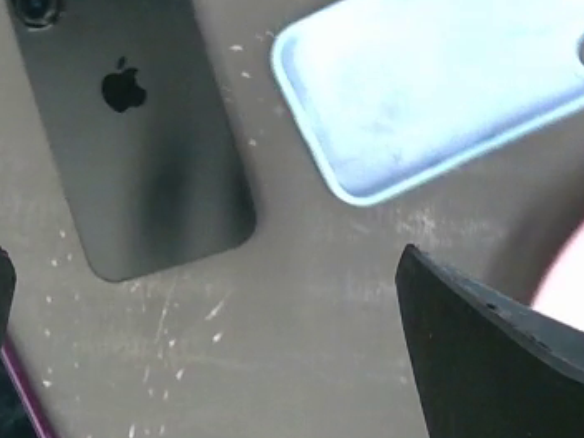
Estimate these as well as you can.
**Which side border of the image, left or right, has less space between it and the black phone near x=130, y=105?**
left

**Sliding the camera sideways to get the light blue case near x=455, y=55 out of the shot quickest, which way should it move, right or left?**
left

